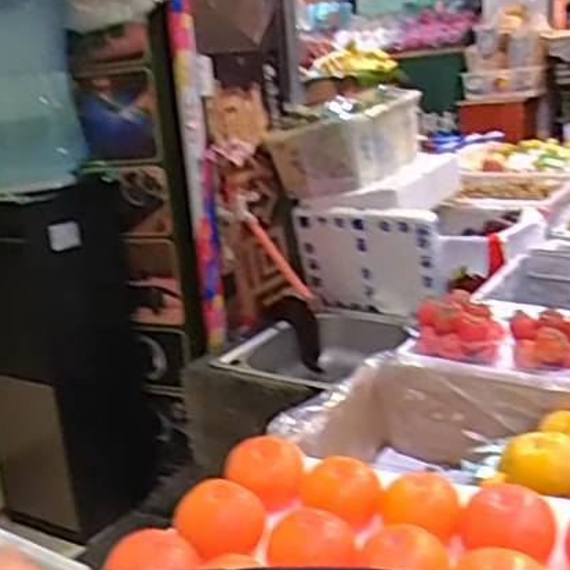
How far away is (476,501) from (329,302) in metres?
1.189

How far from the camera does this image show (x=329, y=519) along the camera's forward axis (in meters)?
0.643

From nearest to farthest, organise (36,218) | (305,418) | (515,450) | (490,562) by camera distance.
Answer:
(490,562) < (515,450) < (305,418) < (36,218)

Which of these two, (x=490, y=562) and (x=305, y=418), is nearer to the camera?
(x=490, y=562)

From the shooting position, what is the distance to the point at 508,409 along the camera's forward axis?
1.034 meters

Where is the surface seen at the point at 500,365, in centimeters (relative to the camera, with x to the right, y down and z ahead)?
(30.0, 11.2, 109.7)

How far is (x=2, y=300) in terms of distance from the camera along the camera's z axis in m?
1.640

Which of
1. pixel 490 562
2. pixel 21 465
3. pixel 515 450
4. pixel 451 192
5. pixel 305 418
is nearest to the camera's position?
pixel 490 562

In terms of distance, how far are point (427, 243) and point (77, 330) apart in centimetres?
76.2

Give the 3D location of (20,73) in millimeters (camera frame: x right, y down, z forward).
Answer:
(-523, -417, 1565)

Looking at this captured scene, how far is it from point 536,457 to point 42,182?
1.274 meters

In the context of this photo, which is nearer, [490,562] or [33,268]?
[490,562]

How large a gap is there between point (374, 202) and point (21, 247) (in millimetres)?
731

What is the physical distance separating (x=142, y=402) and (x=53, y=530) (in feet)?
1.085

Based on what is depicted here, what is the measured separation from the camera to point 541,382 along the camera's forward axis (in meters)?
1.040

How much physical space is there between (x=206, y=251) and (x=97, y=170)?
0.313 metres

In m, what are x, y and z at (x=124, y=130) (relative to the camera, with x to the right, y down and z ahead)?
(-0.340, -0.329, 1.682)

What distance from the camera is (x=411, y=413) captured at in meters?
1.115

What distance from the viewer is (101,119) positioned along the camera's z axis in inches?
66.96

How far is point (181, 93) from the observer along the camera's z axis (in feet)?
5.280

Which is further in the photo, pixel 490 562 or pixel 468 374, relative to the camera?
pixel 468 374

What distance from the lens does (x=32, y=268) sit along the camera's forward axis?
1.606 meters

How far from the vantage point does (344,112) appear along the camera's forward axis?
5.823ft
